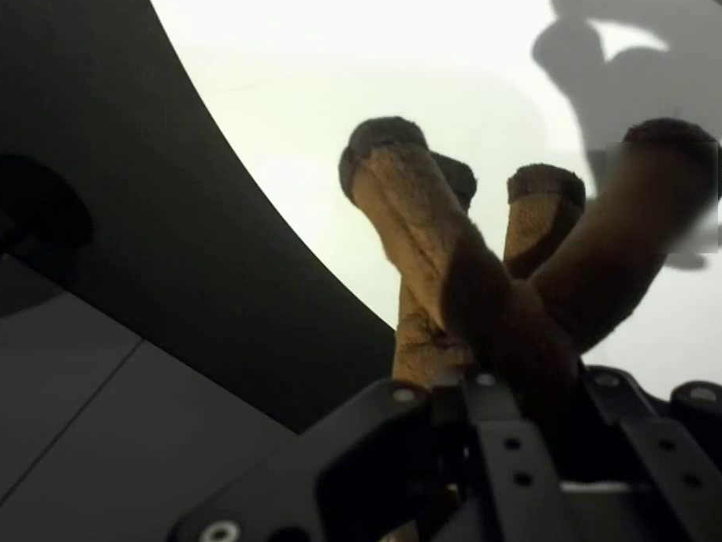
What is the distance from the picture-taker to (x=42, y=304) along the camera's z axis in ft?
6.477

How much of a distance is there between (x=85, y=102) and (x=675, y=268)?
4.708ft

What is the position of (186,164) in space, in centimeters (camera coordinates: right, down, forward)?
(-43.8, -26.9, 150.6)

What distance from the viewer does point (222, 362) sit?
6.810 ft

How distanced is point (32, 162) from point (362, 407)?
5.865ft

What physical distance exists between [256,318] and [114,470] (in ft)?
1.937

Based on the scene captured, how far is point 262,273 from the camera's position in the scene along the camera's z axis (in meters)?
1.699

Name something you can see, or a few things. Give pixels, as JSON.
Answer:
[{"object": "plush legs", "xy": [422, 226]}]

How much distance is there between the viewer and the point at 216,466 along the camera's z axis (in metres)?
1.885

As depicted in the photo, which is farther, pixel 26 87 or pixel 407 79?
pixel 26 87

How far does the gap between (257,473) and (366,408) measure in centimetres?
2.6

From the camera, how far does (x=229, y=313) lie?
6.137 feet

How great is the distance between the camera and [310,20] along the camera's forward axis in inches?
14.62

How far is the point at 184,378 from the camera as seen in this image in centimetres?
199.8

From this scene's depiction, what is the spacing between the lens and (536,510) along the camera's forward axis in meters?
0.079

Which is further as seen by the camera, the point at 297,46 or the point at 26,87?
the point at 26,87

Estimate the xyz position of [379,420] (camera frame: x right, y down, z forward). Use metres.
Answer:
(0.004, 0.029, 0.111)

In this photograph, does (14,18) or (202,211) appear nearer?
(14,18)
